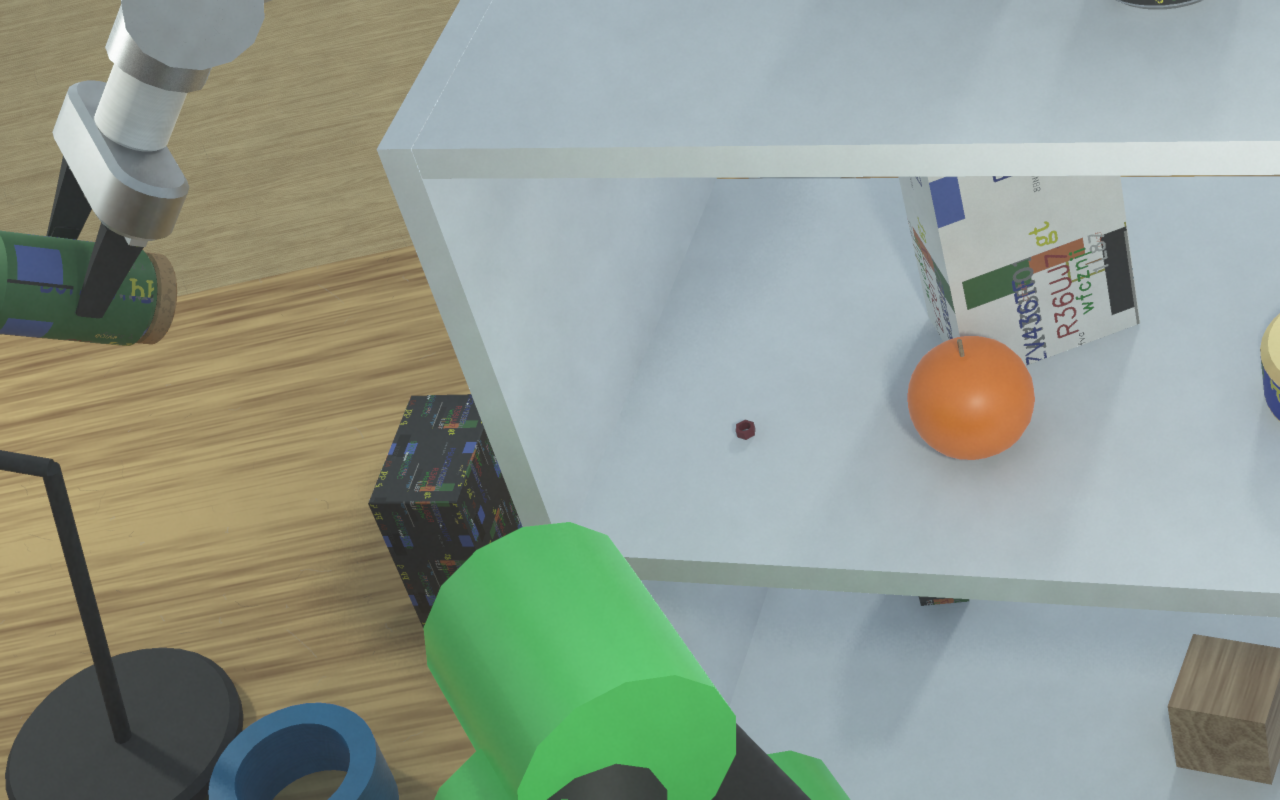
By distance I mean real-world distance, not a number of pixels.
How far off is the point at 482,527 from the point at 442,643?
0.482 metres

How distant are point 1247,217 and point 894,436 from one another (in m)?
0.240

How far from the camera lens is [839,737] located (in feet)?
4.928

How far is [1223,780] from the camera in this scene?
1413mm

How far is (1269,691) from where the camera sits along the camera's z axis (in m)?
1.382

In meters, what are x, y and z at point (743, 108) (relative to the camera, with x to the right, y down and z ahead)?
(0.045, -0.127, 1.074)

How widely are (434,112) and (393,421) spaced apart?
0.738m

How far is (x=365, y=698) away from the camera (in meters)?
1.645

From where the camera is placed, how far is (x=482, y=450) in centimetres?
158.3

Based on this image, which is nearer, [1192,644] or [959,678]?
[1192,644]

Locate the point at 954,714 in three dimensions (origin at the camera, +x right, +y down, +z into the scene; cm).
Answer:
(19.0, 19.0, 149.4)

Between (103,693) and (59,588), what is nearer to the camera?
(103,693)

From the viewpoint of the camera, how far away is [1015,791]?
144.2cm

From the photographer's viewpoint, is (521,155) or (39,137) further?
(39,137)

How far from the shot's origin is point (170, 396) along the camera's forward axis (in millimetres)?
1933

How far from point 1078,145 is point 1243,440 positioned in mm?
287

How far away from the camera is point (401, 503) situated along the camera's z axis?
1.552 m
